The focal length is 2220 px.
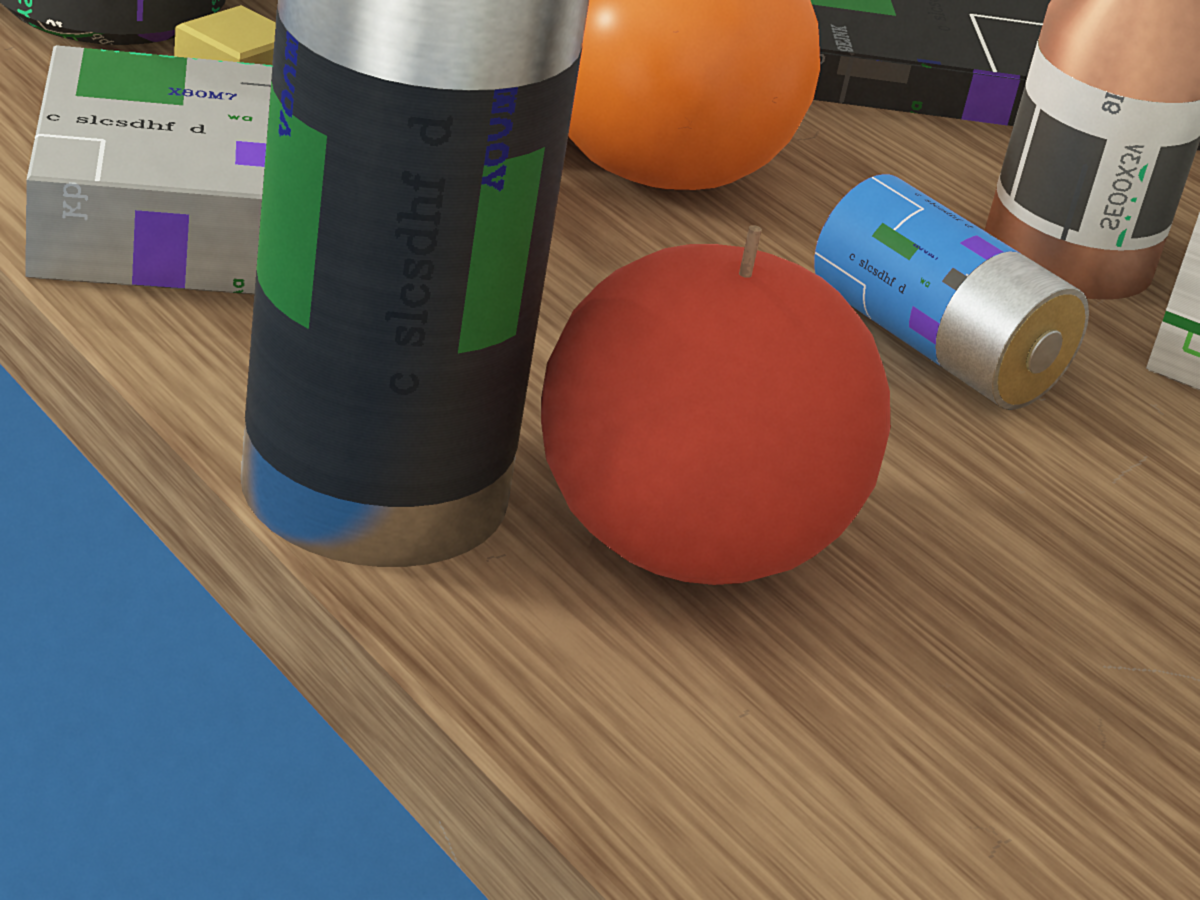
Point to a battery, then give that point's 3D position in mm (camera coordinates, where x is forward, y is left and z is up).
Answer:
(952,291), at (523, -83, 37)

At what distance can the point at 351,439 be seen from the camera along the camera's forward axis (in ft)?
1.400

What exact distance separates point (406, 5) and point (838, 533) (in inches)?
5.41

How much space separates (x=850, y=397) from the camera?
1.393 ft

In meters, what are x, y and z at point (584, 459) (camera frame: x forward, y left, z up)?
(0.428, 0.003, -0.002)

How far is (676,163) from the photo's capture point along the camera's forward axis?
57.1 centimetres

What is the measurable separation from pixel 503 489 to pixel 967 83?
271 mm

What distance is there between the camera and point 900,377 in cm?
53.7

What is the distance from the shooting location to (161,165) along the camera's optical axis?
1.678ft

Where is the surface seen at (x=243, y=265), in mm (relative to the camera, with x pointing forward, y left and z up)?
(516, 83, 43)

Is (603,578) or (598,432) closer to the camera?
(598,432)

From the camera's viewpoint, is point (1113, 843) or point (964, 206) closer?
point (1113, 843)

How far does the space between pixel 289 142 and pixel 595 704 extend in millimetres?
119

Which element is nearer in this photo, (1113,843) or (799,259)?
(1113,843)

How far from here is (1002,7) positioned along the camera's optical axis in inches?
27.77

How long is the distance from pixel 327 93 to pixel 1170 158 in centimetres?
26.0

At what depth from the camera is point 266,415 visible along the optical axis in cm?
43.7

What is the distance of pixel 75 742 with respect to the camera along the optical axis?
4.915 feet
